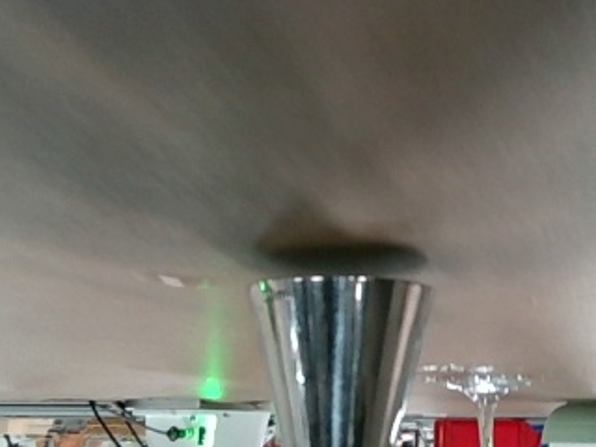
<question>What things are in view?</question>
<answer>Shiny metal cup, clear glass stem and base, metallic surface, red object, cables</answer>
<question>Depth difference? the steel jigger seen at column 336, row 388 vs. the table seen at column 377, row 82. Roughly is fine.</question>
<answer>63 millimetres, approximately.</answer>
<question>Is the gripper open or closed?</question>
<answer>Can't tell; no gripper is visible</answer>
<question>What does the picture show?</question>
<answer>A shiny tapered metal cup appears upside down against a brushed grey surface, with a clear glass stem and base to its right, a green light reflection to its left and a cluttered background along the bottom.</answer>
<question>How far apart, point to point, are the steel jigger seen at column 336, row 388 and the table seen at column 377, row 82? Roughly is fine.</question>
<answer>Best guess: 78 millimetres.</answer>
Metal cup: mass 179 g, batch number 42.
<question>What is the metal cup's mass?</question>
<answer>179 g</answer>
